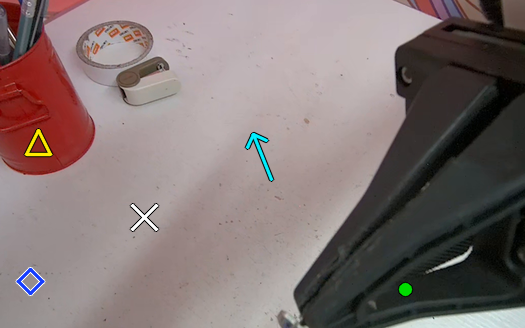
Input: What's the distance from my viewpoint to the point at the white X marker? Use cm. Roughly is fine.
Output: 34cm
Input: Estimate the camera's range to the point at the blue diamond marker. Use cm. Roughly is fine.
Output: 30cm
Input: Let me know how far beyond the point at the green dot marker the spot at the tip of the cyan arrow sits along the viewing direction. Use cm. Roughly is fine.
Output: 31cm
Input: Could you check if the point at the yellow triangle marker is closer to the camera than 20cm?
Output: No
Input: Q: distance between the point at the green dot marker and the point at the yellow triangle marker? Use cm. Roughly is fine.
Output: 35cm
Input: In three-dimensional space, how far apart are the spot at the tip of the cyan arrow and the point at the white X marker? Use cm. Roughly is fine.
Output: 15cm
